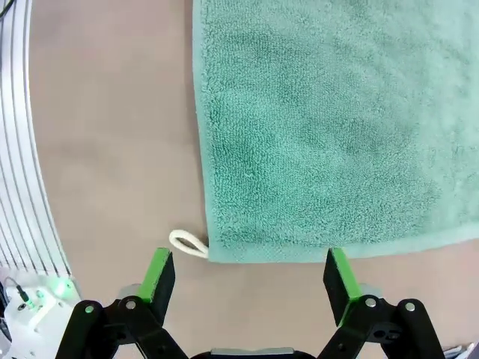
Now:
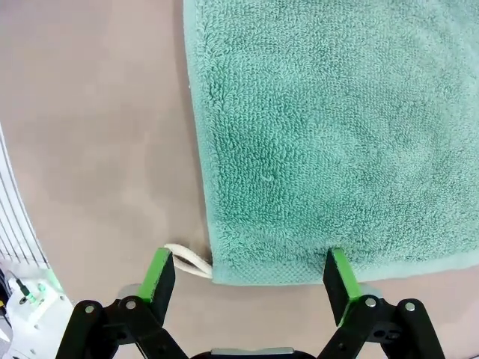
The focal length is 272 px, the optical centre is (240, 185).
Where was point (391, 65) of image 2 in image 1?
[334, 94]
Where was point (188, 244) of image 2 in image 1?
[189, 229]
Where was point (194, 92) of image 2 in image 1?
[199, 116]
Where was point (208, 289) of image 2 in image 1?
[204, 268]
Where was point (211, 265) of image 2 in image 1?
[207, 245]
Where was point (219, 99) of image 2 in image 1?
[216, 121]
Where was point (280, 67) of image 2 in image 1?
[257, 99]
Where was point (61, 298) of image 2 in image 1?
[59, 304]
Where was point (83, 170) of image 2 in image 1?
[111, 171]
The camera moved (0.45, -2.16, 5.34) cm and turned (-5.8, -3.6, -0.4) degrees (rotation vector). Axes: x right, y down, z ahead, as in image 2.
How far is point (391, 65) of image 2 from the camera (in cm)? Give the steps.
Same point in image 1: (334, 94)
Lens distortion: too large to triangulate
Depth ≈ 10.2 cm
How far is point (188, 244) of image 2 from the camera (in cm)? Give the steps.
Same point in image 1: (189, 229)
Lens distortion: small
Corrected for the turn = (189, 229) rotated by (5.8, 3.6, 0.4) degrees = (207, 201)
Parallax in y = 201 − 244 = -43 px
Pixels from centre = 201 − 185 = 16 px
Depth = (focal length × move down − pixels from centre × move ahead) ÷ parallax = (272 × (-2.16) − 16 × 5.34) ÷ (-43) = (-587.52 − 85.44) ÷ (-43) = -672.96 ÷ (-43) = 15.7 cm
